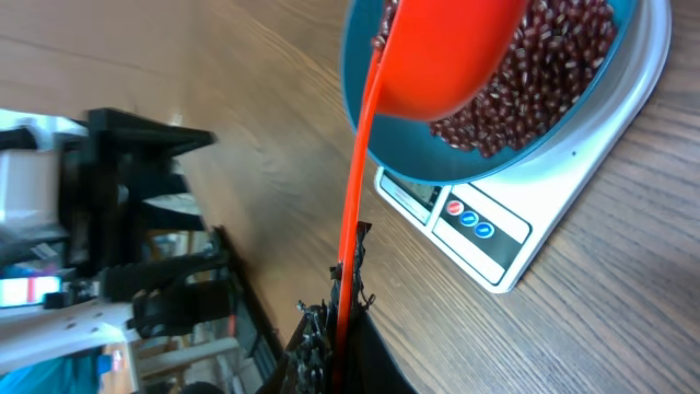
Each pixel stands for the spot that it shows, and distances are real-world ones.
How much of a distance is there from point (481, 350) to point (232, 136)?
0.546 m

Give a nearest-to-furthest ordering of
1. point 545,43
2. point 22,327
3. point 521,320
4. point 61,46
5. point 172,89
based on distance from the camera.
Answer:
point 545,43 → point 521,320 → point 22,327 → point 61,46 → point 172,89

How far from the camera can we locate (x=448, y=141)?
24.1 centimetres

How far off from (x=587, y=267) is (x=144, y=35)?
934 mm

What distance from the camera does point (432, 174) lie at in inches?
8.09

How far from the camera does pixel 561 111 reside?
7.46 inches

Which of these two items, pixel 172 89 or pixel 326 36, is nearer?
pixel 326 36

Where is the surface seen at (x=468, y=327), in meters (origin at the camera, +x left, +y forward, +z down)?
(-0.098, 0.284, 0.106)

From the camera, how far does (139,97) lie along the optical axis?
2.819 feet

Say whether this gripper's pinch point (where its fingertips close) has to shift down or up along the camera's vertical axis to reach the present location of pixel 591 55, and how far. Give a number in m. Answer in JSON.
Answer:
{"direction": "up", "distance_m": 0.105}

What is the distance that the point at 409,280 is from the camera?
0.331 meters

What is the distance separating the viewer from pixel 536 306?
0.245 m

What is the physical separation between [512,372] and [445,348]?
0.057m

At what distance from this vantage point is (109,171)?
0.831ft

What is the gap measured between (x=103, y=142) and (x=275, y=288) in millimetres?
332

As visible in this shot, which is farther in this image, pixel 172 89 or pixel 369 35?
pixel 172 89

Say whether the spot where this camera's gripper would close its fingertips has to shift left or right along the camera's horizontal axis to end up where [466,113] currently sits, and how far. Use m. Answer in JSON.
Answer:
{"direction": "right", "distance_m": 0.077}

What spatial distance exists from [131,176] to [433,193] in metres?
0.240

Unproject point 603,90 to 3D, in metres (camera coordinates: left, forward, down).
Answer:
(-0.135, 0.186, -0.055)

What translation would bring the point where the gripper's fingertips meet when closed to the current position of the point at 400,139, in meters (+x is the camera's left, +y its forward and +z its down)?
(-0.037, 0.146, -0.073)

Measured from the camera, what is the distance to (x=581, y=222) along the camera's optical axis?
0.225 meters

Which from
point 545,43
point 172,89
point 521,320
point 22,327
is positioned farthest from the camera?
point 172,89

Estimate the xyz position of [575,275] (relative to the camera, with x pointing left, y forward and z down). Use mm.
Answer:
(-147, 227, 51)

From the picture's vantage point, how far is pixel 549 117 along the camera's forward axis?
0.194 m

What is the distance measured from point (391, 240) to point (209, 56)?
62.9cm

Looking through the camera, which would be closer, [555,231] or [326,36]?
[555,231]

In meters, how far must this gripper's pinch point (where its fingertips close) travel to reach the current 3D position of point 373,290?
0.281
